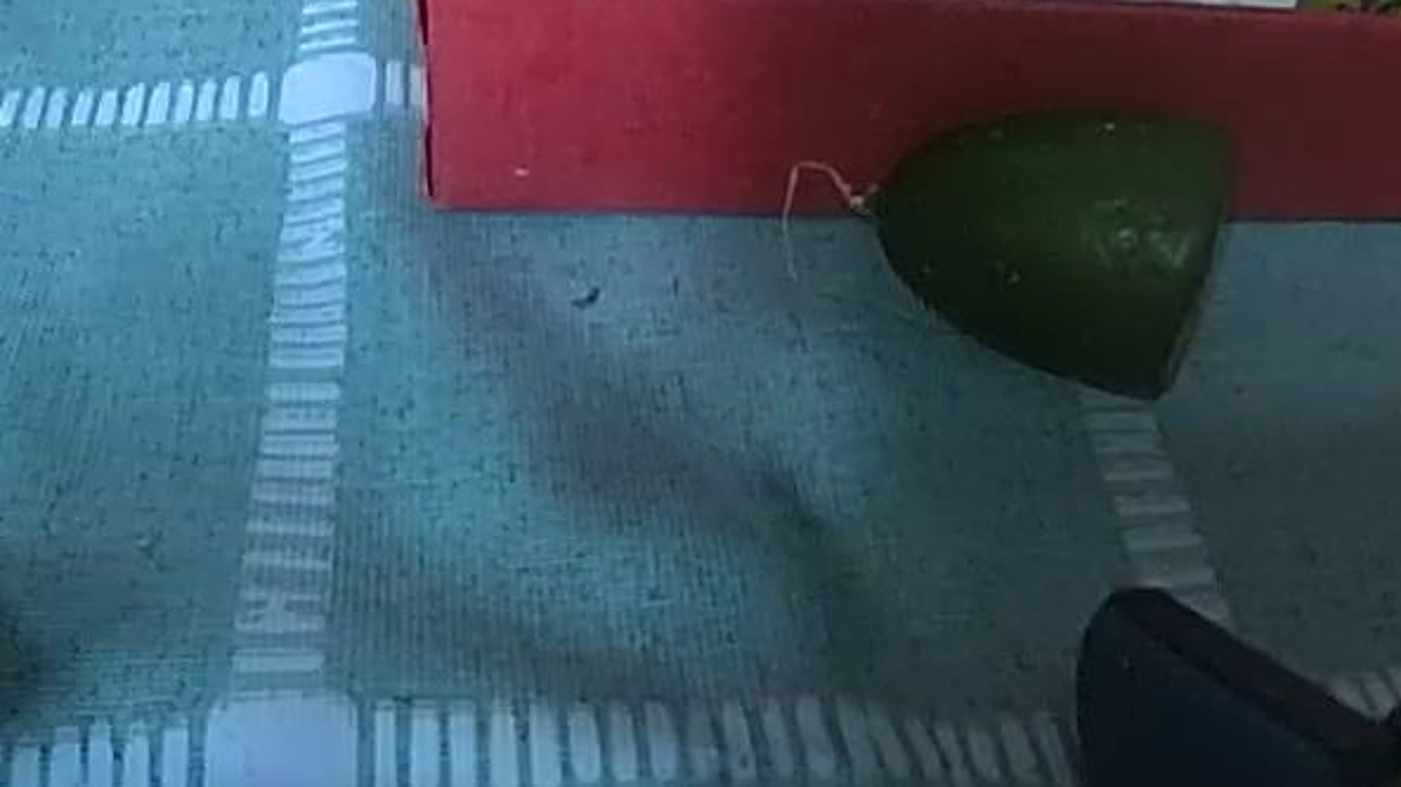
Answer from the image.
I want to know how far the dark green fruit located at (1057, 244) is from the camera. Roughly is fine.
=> around 173 millimetres
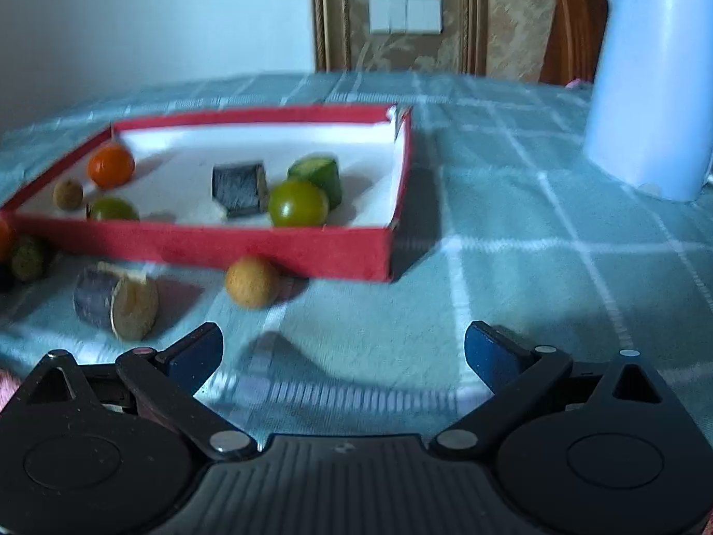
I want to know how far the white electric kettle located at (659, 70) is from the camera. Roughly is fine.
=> around 225 millimetres
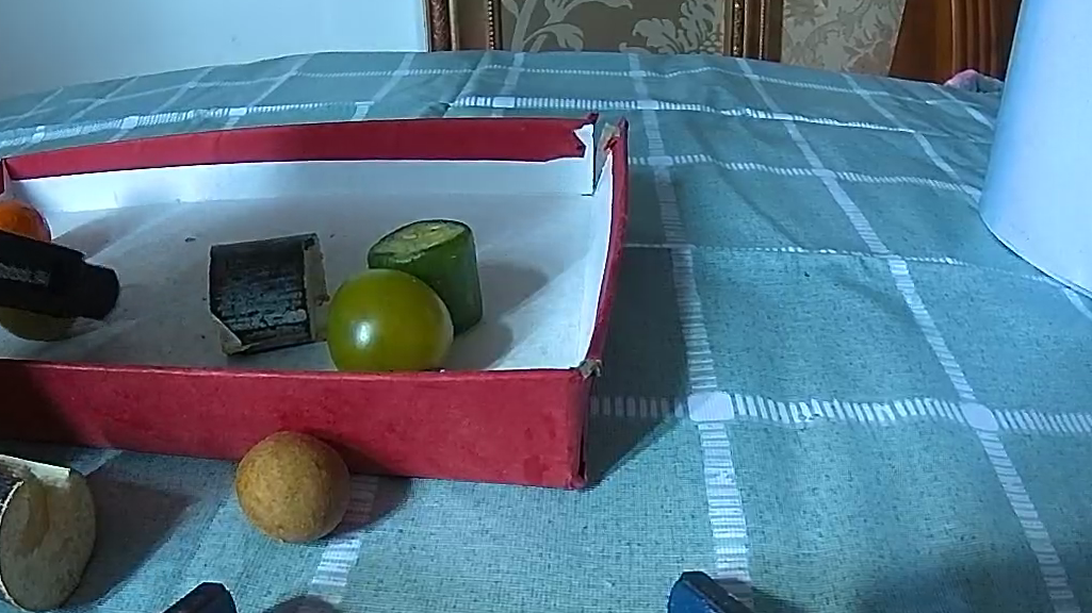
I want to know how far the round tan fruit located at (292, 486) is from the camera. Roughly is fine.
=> around 173 millimetres
